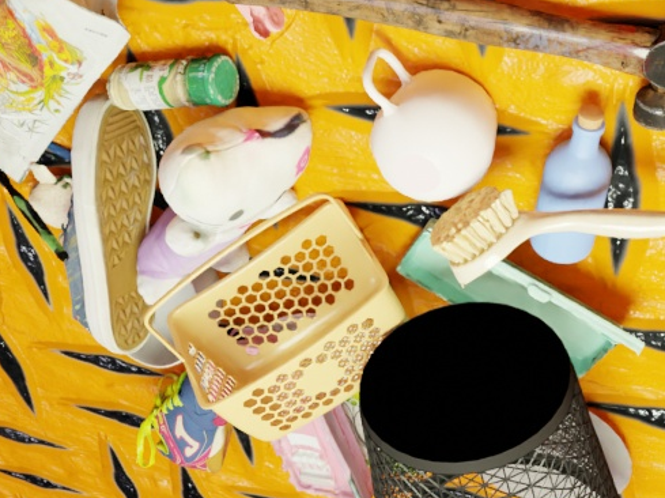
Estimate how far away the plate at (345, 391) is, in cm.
120.3
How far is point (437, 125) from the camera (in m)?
0.87
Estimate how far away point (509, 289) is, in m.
0.98
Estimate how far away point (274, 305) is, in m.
0.96
